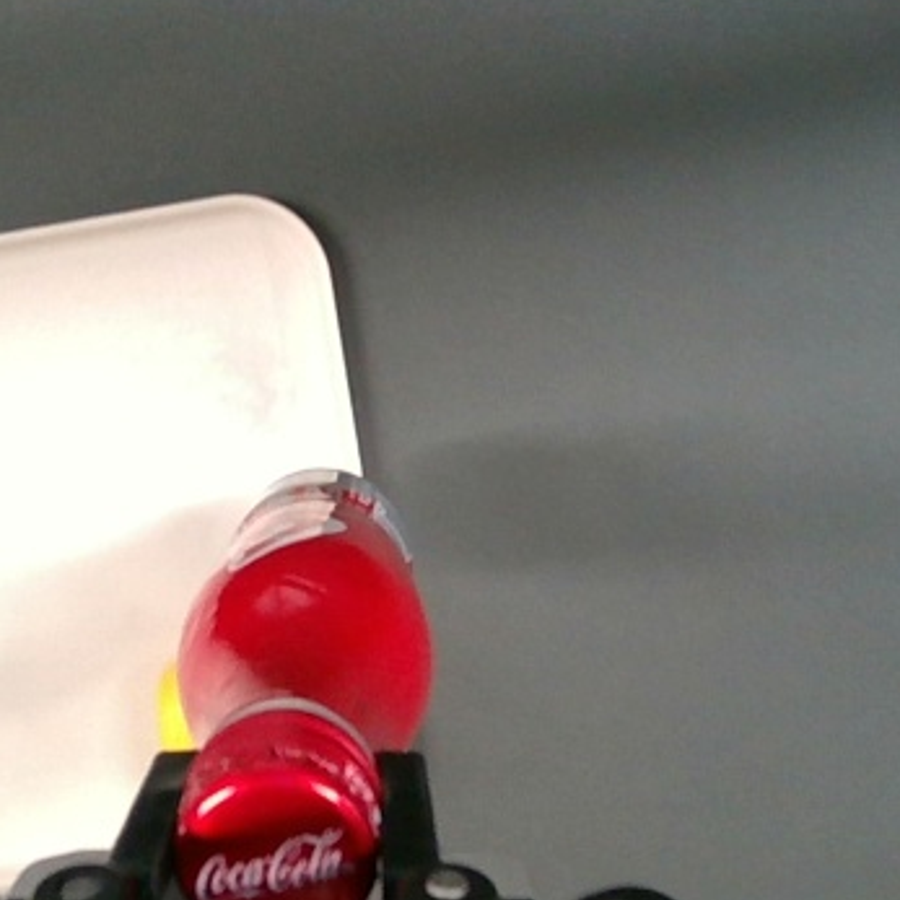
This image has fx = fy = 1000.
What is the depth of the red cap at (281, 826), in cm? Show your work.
Actual span ~ 2.5 cm
Edges: (180, 819), (377, 833)
Span in the image = sqrt((377 - 180)**2 + (833 - 819)**2) = 197 px
Depth = focal length * actual span / span in the image = 1000 * 2.5 / 197 = 12.7 cm
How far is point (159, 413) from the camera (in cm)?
38.5
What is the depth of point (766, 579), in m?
0.397
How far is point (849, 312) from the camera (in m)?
0.379
